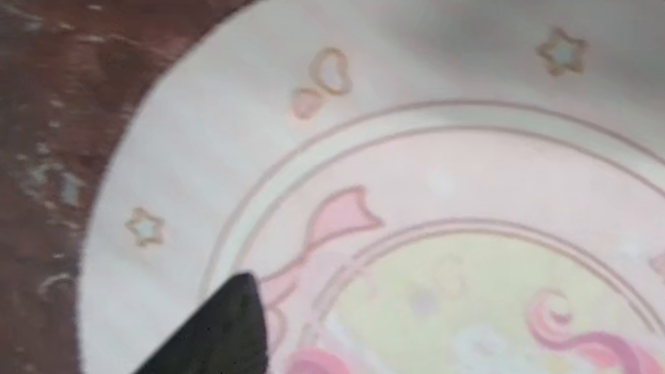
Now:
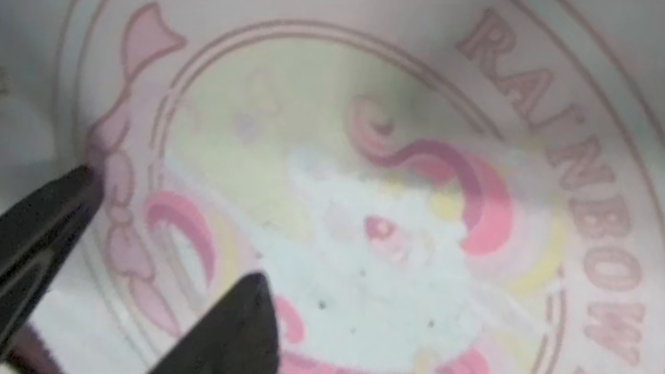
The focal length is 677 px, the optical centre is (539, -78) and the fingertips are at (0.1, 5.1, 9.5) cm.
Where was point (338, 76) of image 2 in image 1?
[530, 272]
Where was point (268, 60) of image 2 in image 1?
[464, 250]
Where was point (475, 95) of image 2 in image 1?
[655, 302]
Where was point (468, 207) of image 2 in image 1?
out of view
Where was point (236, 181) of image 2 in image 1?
[397, 347]
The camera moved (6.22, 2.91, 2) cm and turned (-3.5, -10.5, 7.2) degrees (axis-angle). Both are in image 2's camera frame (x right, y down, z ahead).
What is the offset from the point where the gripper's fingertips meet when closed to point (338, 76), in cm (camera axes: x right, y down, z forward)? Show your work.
In image 1: (530, 272)
Lens distortion: small
With the camera's turn undone = (530, 272) rotated by (3.5, 10.5, -7.2) degrees = (695, 218)
Disparity in x = 695 - 338 = 357 px
Pixels from centre = 695 - 539 = 156 px
Depth = (focal length * move right - pixels from centre * move ahead) / disparity = (677 * 6.22 - 156 * 2) / 357 = (4210.94 - 312) / 357 = 3898.94 / 357 = 10.9 cm
Right of the camera ≈ -3.2 cm
Down from the camera ≈ 2.3 cm
Offset = (right, down, depth) - fingertips = (-3.2, 2.3, 10.9) - (0.1, 5.1, 9.5) = (-3.3, -2.8, 1.4) cm
Would closing now pinch that exact spot? no
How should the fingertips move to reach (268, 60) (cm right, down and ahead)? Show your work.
In image 1: (464, 250)
Lens distortion: small
With the camera's turn undone = (464, 250) rotated by (3.5, 10.5, -7.2) degrees = (627, 200)
Disparity in x = 627 - 268 = 359 px
Pixels from centre = 627 - 539 = 88 px
Depth = (focal length * move right - pixels from centre * move ahead) / disparity = (677 * 6.22 - 88 * 2) / 359 = (4210.94 - 176) / 359 = 4034.94 / 359 = 11.2 cm
Right of the camera ≈ -4.5 cm
Down from the camera ≈ 2.1 cm
Offset = (right, down, depth) - fingertips = (-4.5, 2.1, 11.2) - (0.1, 5.1, 9.5) = (-4.6, -3.0, 1.7) cm
Would closing now pinch that exact spot? no
